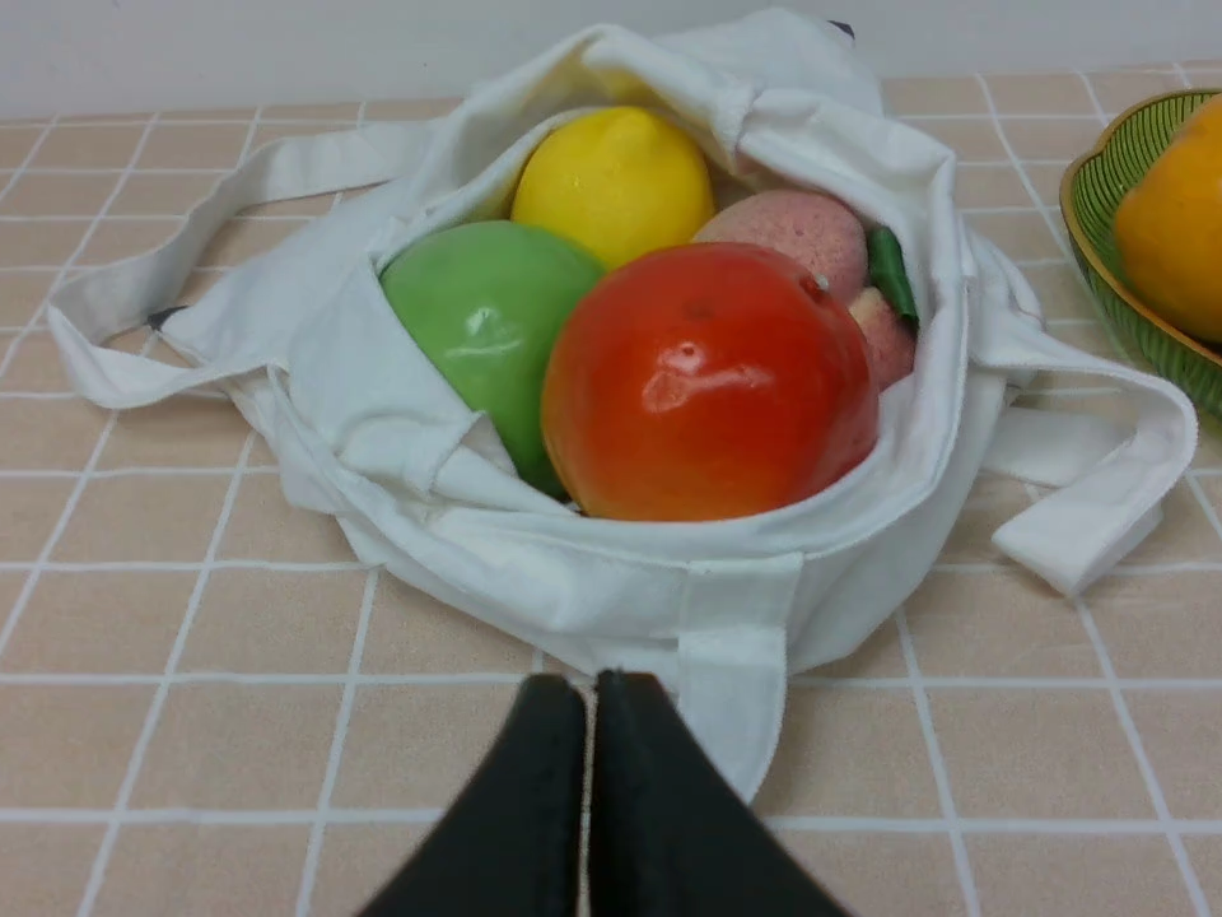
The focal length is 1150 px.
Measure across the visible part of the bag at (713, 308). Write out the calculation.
True size ≈ 17.9 cm
Opposite edges: (416, 587), (907, 127)
Size in the image = √((907 − 416)² + (587 − 127)²) = 673 px
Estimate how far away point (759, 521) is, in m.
0.245
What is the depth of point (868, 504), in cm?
25.8
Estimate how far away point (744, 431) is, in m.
0.241
